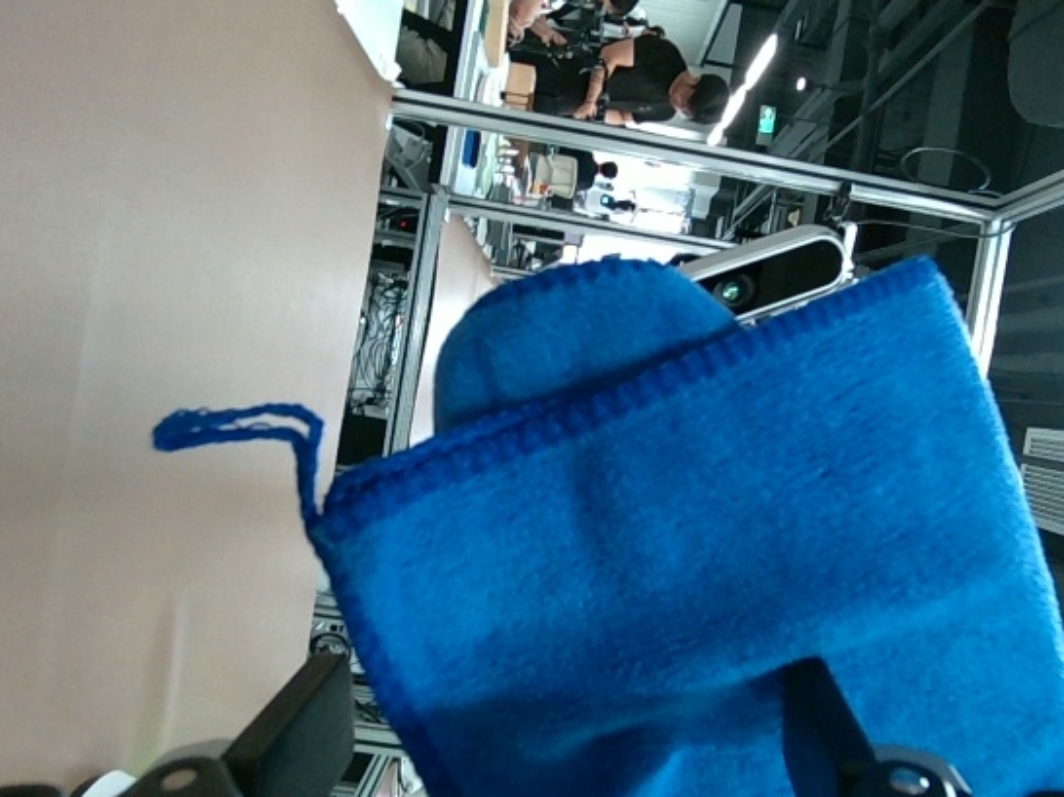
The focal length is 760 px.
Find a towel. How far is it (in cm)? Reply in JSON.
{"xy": [663, 505], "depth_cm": 13.7}
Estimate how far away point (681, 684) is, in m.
0.139
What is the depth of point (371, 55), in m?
1.242
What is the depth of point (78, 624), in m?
0.678
